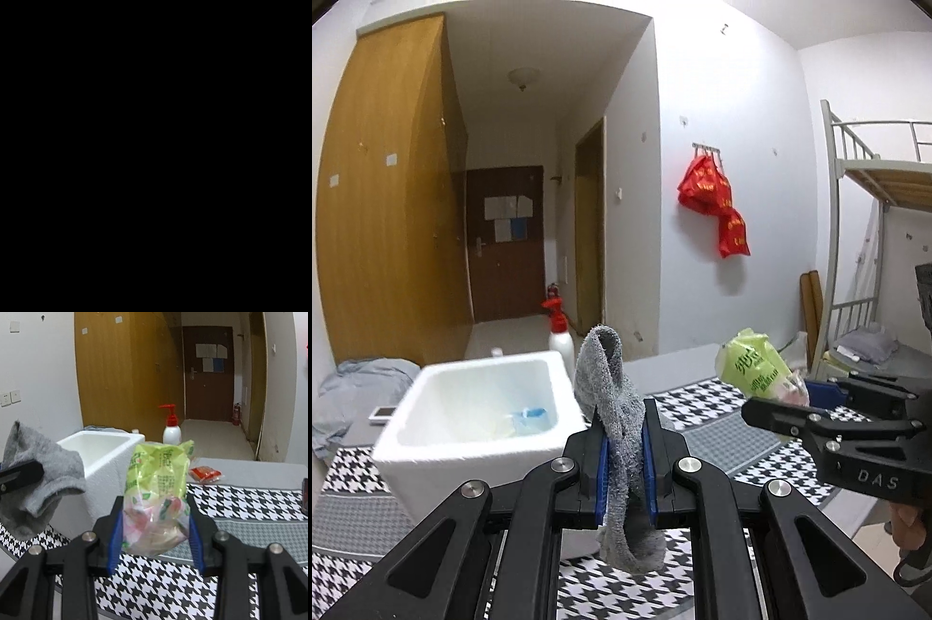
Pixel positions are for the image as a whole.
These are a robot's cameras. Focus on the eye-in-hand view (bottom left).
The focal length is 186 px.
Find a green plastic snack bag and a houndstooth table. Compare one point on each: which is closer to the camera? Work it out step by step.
Green plastic snack bag: pixel (156, 490), depth: about 10.2 cm
Houndstooth table: pixel (273, 531), depth: about 29.1 cm
Comparison: 10.2 < 29.1
Closer to the camera: green plastic snack bag
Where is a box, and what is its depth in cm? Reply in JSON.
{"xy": [106, 459], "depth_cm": 25.9}
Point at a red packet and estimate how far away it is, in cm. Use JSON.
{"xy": [204, 474], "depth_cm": 47.1}
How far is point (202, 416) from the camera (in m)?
3.865
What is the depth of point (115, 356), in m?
1.381
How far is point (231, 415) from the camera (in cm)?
365.4
